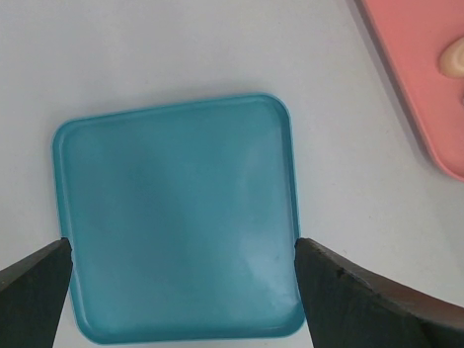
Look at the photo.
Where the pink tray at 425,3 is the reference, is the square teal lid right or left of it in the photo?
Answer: Left
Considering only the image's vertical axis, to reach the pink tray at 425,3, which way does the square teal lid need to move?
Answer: Up
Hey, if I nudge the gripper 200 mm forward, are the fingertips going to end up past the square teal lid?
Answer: Yep
